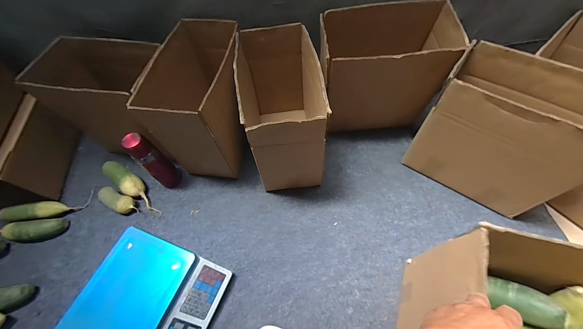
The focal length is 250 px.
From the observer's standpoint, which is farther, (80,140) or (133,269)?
(80,140)

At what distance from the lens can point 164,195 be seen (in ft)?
2.77

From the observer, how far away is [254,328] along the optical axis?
24.99 inches

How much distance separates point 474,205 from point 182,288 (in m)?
0.86

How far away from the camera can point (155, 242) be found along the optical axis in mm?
654

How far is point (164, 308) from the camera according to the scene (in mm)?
574

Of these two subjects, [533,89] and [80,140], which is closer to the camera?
[533,89]

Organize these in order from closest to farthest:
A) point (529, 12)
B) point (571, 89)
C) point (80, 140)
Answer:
point (571, 89) → point (529, 12) → point (80, 140)

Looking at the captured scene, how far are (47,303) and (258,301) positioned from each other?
2.035 feet

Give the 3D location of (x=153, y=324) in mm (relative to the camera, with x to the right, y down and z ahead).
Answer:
(-315, 365, 562)

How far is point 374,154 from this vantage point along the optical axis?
33.88 inches

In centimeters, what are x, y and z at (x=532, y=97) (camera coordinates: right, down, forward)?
(61.6, -17.0, 62.9)

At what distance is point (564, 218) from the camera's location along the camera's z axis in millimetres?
725

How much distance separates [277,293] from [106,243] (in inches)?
21.74

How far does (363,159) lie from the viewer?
0.85m

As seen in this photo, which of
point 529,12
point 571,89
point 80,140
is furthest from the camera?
point 80,140

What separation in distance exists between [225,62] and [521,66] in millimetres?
733

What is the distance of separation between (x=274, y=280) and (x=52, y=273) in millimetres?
704

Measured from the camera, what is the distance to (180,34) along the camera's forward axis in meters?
0.73

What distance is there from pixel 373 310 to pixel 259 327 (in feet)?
0.97

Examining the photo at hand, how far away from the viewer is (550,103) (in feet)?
2.02

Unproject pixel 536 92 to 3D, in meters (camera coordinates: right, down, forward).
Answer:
(0.614, -0.180, 0.618)

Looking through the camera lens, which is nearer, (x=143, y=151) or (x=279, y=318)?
(x=279, y=318)
